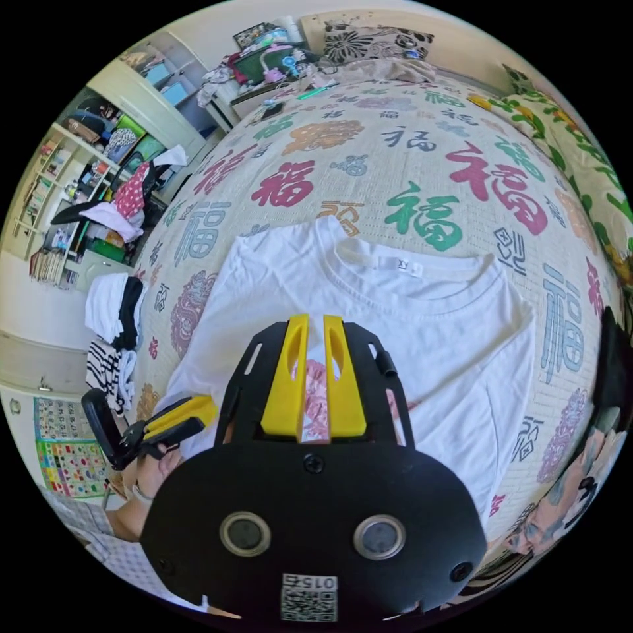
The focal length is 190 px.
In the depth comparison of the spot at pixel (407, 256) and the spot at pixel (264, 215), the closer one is the spot at pixel (407, 256).
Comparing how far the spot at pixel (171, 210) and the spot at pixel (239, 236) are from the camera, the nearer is the spot at pixel (239, 236).
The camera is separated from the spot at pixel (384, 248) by 19.7 centimetres.
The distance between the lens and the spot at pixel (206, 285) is 30.1 centimetres.
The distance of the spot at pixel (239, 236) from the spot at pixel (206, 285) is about 10.7 centimetres.
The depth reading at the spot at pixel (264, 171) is 32.8 centimetres.
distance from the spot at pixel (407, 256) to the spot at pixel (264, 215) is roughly 24.8 centimetres
